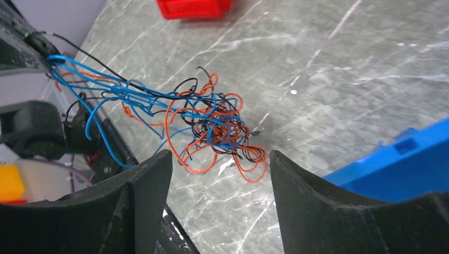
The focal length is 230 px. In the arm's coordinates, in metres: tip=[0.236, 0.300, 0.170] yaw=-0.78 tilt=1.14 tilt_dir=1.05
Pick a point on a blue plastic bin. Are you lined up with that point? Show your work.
Blue plastic bin: at (403, 172)
Spot straight below the gripper: (287, 163)
Offset right in the picture ≈ 0.115 m
Offset up in the picture ≈ -0.011 m
Picture right, in the arm's axes = (cos(yaw), sin(yaw)) = (cos(-0.78), sin(-0.78)) = (0.711, -0.703)
Picture up, in the arm's axes = (-sin(yaw), cos(yaw)) = (0.703, 0.711)
Move = offset right × picture right + offset up × picture up = 0.115 × (0.711, -0.703) + (-0.011) × (0.703, 0.711) = (0.074, -0.089) m
Goal = tip + move = (0.236, 0.300) + (0.074, -0.089) = (0.310, 0.211) m
Distance to move = √(0.074² + (-0.089)²) = 0.116 m
Lined up (within 0.02 m)? 0.116 ≥ 0.02, so no
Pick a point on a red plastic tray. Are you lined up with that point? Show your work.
Red plastic tray: at (201, 10)
Spot straight below the gripper: (287, 163)
Offset right in the picture ≈ -0.106 m
Offset up in the picture ≈ 0.226 m
Picture right, in the arm's axes = (cos(yaw), sin(yaw)) = (cos(-0.78), sin(-0.78)) = (0.711, -0.703)
Picture up, in the arm's axes = (-sin(yaw), cos(yaw)) = (0.703, 0.711)
Move = offset right × picture right + offset up × picture up = -0.106 × (0.711, -0.703) + 0.226 × (0.703, 0.711) = (0.084, 0.235) m
Goal = tip + move = (0.236, 0.300) + (0.084, 0.235) = (0.320, 0.535) m
Distance to move = √(0.084² + 0.235²) = 0.250 m
Lined up (within 0.02 m)? 0.250 ≥ 0.02, so no
